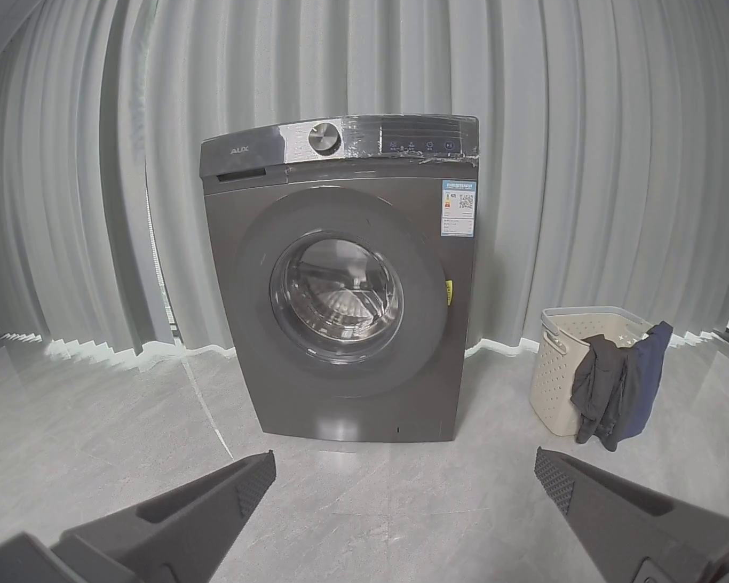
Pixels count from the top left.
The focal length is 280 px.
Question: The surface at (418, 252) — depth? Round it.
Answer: The depth is 52 centimetres.

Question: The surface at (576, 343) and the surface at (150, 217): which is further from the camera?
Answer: I'd go with the surface at (150, 217).

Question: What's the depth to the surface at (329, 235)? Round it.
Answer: The surface at (329, 235) sits about 56 centimetres away.

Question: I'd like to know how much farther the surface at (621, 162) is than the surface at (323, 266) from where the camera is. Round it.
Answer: Around 26 centimetres deeper.

